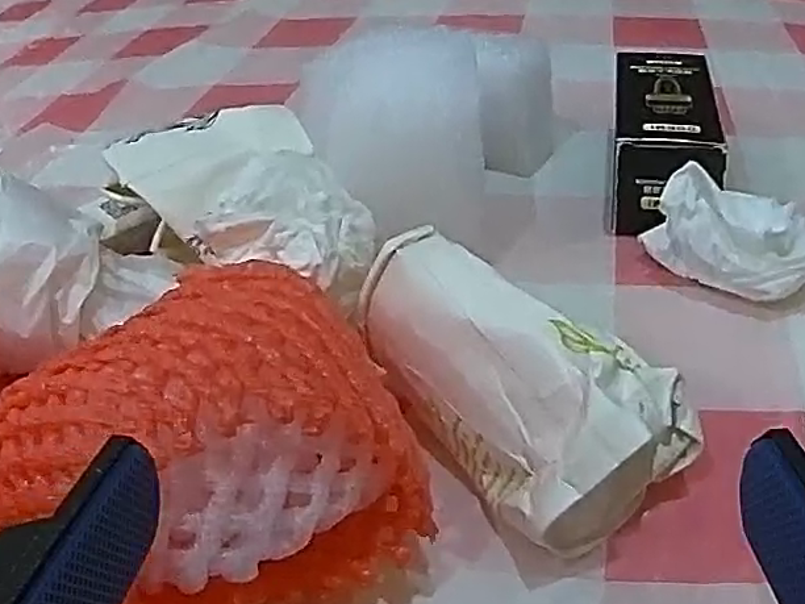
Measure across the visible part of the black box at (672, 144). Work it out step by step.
Physical size ≈ 3.9 cm
Edge pixels: (613, 141), (726, 148)
Apparent size = √((726 - 613)² + (148 - 141)²) = 113 px
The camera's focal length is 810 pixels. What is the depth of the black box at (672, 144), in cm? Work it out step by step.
Depth = focal length × physical size / apparent size = 810 × 3.9 / 113 = 28.0 cm
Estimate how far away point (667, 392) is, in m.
0.17
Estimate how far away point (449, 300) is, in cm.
19.1
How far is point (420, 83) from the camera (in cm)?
26.8
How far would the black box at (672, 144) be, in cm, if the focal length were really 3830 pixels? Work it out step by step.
Depth = focal length × physical size / apparent size = 3830 × 3.9 / 113 = 132.2 cm
